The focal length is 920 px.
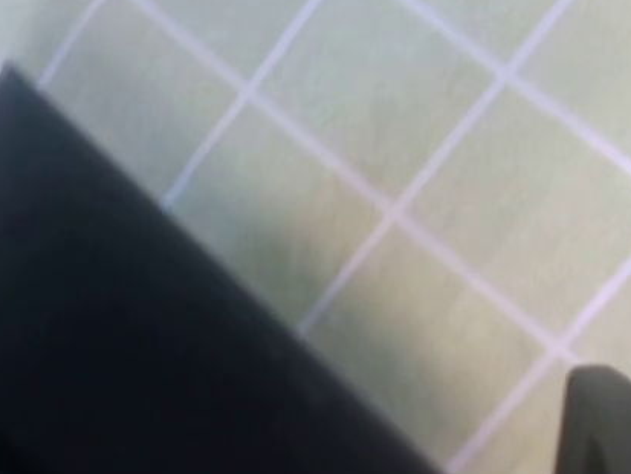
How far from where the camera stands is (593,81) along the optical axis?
21.9 cm

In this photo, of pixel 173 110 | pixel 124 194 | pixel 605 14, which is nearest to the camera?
pixel 124 194

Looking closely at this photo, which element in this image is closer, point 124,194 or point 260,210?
point 124,194

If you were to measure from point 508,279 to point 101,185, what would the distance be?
0.325 ft

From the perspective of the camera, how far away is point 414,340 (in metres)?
0.228

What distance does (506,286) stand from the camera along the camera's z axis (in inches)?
8.75

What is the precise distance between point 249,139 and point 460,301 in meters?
0.069

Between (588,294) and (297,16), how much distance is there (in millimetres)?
101

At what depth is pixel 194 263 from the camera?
0.599 ft

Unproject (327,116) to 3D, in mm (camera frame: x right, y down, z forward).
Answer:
(3, -31, 238)

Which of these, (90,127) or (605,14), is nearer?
(605,14)

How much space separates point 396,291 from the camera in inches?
9.06

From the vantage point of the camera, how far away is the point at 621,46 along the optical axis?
218mm

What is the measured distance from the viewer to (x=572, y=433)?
11.3 centimetres

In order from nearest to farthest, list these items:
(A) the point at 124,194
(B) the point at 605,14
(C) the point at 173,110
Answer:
(A) the point at 124,194 < (B) the point at 605,14 < (C) the point at 173,110

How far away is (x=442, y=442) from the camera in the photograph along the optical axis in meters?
0.225

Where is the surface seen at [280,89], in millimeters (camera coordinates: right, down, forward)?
(-9, -38, 242)

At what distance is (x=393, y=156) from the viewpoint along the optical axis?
0.232 meters

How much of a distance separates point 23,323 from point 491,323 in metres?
0.108

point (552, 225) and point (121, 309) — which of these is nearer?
point (121, 309)

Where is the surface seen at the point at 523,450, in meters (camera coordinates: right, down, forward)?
(0.049, 0.050, 0.219)

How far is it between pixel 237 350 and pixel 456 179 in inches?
3.06

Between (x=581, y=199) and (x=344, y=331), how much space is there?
65 millimetres
